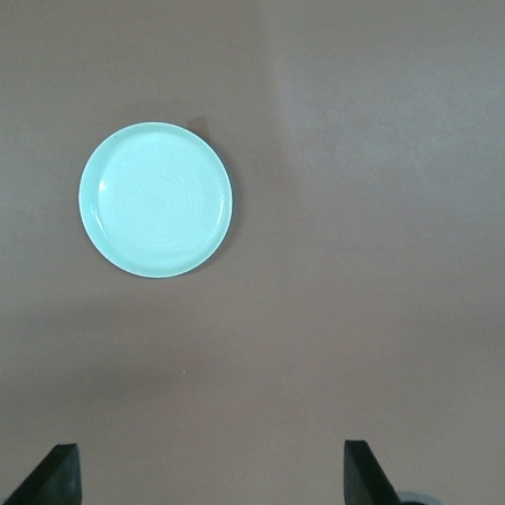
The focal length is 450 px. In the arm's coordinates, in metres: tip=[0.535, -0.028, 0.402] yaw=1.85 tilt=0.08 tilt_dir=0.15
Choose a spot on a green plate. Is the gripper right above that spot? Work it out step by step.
Green plate: pixel (156, 200)
Spot straight below the gripper: (237, 275)
Gap right in the image: about -0.098 m
Gap up in the image: about 0.096 m
Image right, in the arm's axes = (cos(yaw), sin(yaw)) = (cos(1.85), sin(1.85)) = (-0.276, 0.961)
Image up, in the arm's axes = (-sin(yaw), cos(yaw)) = (-0.961, -0.276)
Move = gap right * image right + gap up * image up = -0.098 * (-0.276, 0.961) + 0.096 * (-0.961, -0.276) = (-0.065, -0.121) m
Goal = tip + move = (0.535, -0.028) + (-0.065, -0.121) = (0.470, -0.149) m
Distance to move = sqrt((-0.065)^2 + (-0.121)^2) = 0.137 m
Lined up (within 0.02 m)? 0.137 >= 0.02, so no
